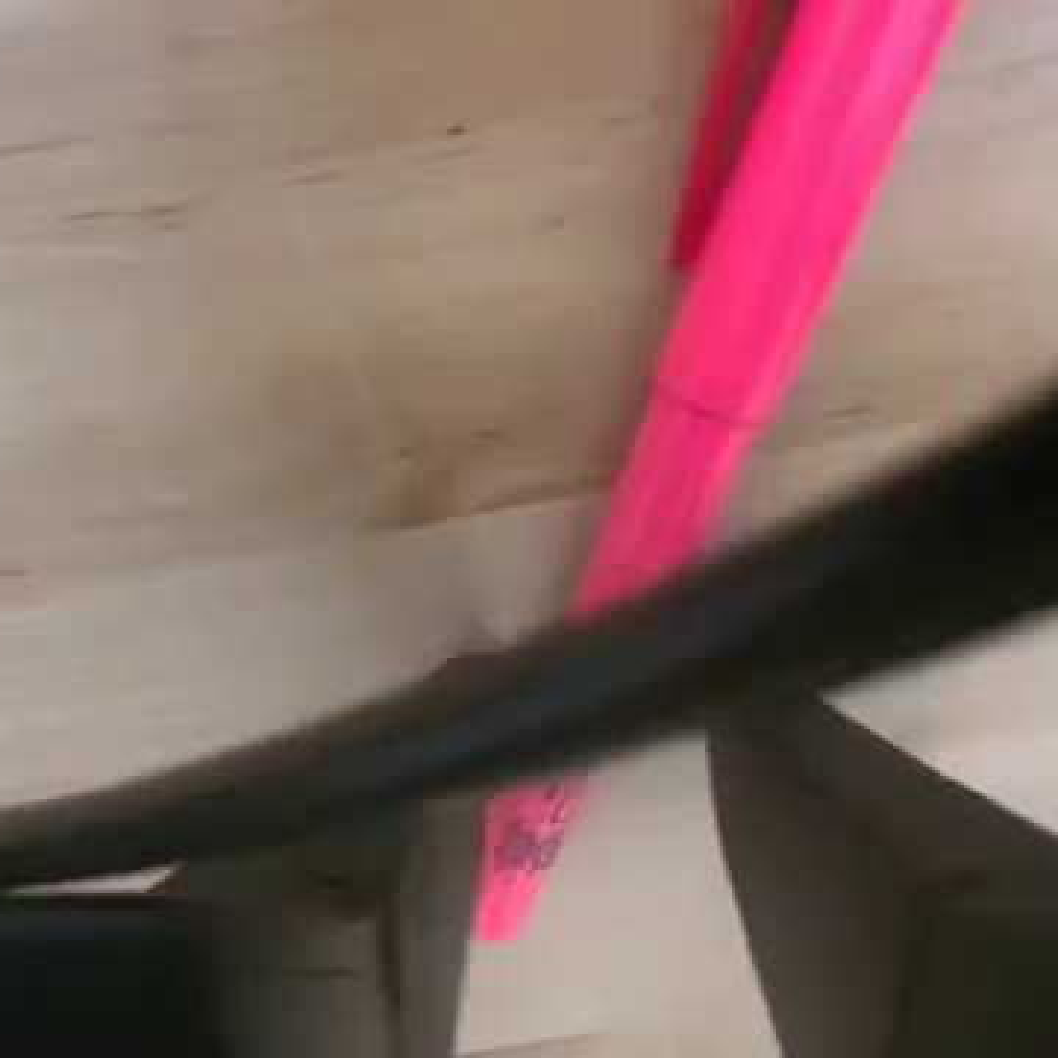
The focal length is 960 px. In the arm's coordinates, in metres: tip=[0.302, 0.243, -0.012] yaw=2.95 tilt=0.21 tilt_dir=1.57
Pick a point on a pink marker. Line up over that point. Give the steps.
Pink marker: pixel (756, 295)
Going straight down, the gripper lands at: (600, 697)
Error right in the picture ≈ 0.010 m
Error up in the picture ≈ 0.050 m
Picture right, in the arm's axes = (cos(yaw), sin(yaw)) = (cos(2.95), sin(2.95)) = (-0.982, 0.190)
Picture up, in the arm's axes = (-sin(yaw), cos(yaw)) = (-0.190, -0.982)
Move = error right * picture right + error up * picture up = 0.010 * (-0.982, 0.190) + 0.050 * (-0.190, -0.982) = (-0.019, -0.047) m
New position = tip + move = (0.302, 0.243) + (-0.019, -0.047) = (0.283, 0.196) m
Distance to move = sqrt((-0.019)^2 + (-0.047)^2) = 0.051 m
Lined up already (within 0.02 m)? 0.051 >= 0.02, so no
